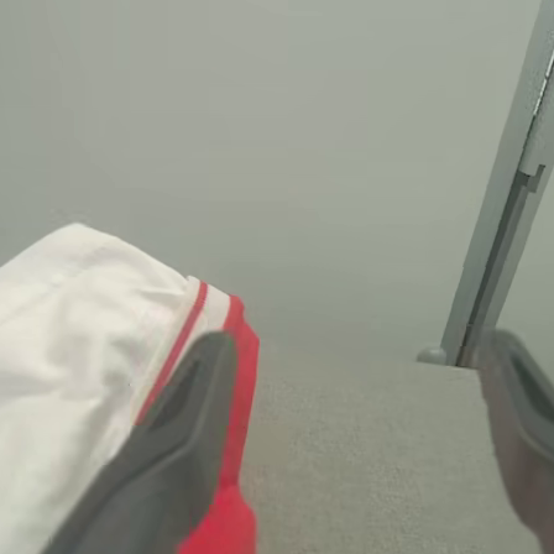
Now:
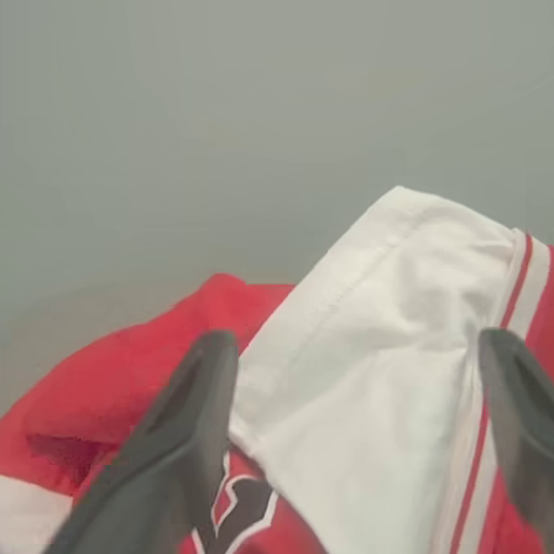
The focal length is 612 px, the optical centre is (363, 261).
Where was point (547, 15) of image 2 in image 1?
[358, 80]
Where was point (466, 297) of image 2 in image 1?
[116, 344]
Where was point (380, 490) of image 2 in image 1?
out of view
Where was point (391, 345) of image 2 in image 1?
[30, 392]
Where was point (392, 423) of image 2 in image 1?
out of view
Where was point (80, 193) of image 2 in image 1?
out of view
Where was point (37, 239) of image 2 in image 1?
out of view
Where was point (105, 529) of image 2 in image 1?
on the gripper
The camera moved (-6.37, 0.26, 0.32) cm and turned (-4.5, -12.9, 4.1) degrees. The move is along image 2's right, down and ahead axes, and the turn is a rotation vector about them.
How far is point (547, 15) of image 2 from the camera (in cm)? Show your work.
Same point in image 1: (358, 80)
Lens distortion: small
Without the rotation = (358, 80) rotated by (4.5, 12.9, -4.1) degrees = (484, 17)
Parallax in x = 484 - 547 = -63 px
Pixels from centre = 484 - 363 = 121 px
Depth = (focal length * move right - pixels from centre * move ahead) / parallax = (612 * (-6.37) - 121 * 0.32) / (-63) = (-3898.44 - 38.72) / (-63) = -3937.16 / (-63) = 62.5 cm
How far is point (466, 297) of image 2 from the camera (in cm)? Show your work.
Same point in image 1: (116, 344)
Lens distortion: small
Without the rotation = (116, 344) rotated by (4.5, 12.9, -4.1) degrees = (271, 303)
Parallax in x = 271 - 466 = -195 px
Pixels from centre = 271 - 363 = -92 px
Depth = (focal length * move right - pixels from centre * move ahead) / parallax = (612 * (-6.37) - (-92) * 0.32) / (-195) = (-3898.44 - (-29.44)) / (-195) = -3869 / (-195) = 19.8 cm
